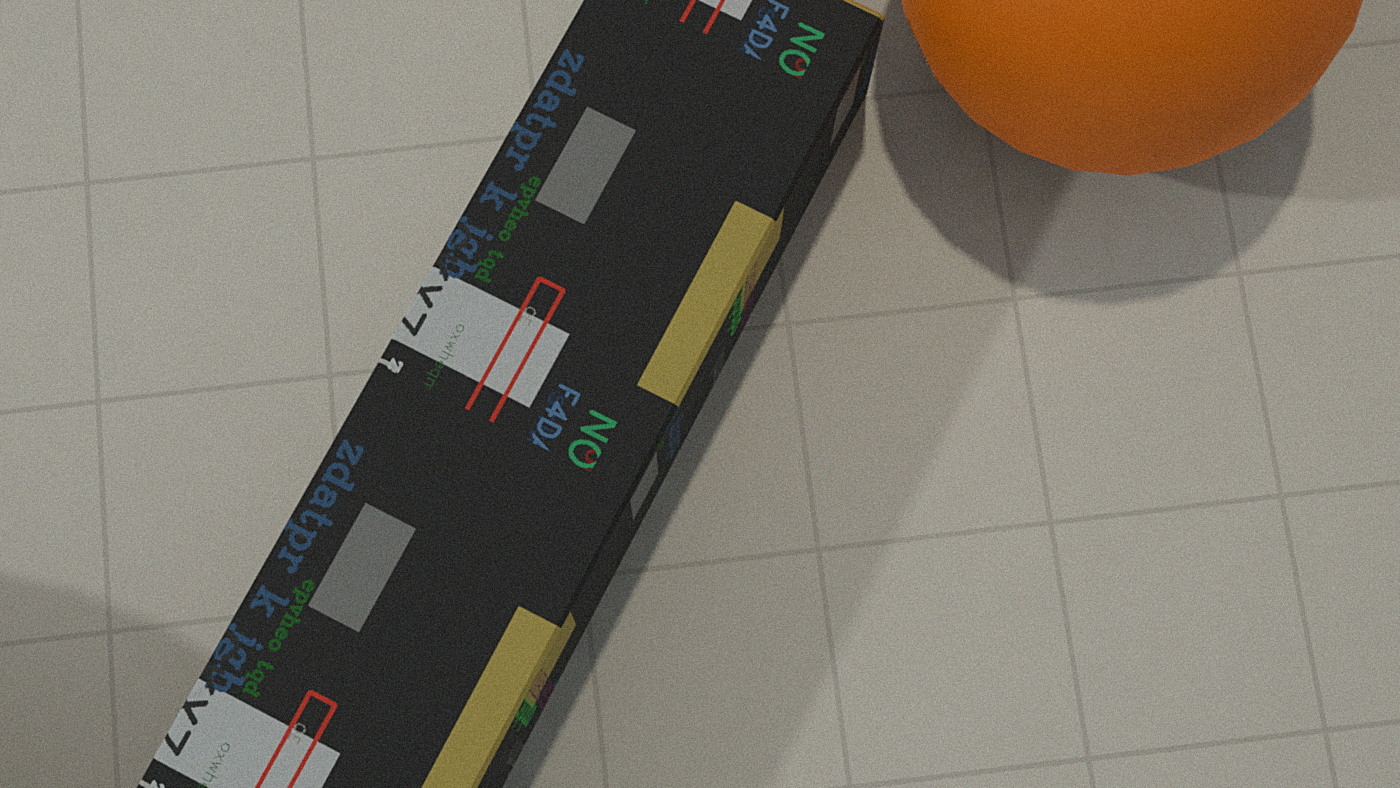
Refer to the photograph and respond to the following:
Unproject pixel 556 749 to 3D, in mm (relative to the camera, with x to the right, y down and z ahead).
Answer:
(-25, 62, 352)

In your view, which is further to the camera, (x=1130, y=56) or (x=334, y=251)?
(x=334, y=251)

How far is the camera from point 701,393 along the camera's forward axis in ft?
1.160

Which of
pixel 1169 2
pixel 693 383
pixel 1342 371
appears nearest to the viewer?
pixel 1169 2

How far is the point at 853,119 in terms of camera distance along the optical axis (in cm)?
37.9

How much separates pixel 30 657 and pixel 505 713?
0.095 metres

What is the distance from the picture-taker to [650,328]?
33.2 centimetres

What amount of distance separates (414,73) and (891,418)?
0.111 m

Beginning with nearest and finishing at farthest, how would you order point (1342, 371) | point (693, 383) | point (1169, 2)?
point (1169, 2), point (693, 383), point (1342, 371)

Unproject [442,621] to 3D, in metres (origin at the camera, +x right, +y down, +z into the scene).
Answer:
(-0.041, 0.036, 0.320)

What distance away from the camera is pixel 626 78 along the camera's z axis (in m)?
0.342

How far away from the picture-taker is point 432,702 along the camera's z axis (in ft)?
1.041

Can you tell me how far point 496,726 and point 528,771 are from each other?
0.123 ft

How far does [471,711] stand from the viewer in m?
0.317

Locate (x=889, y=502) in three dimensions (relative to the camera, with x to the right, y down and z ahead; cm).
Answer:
(3.4, 1.9, 36.3)

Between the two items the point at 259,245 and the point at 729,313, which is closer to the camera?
the point at 729,313

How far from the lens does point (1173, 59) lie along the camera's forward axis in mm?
318

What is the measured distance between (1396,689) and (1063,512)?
0.214ft

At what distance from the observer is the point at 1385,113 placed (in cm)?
38.1

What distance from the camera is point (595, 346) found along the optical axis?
331mm

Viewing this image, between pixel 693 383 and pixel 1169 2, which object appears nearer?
pixel 1169 2

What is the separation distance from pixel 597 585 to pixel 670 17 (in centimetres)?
9.7
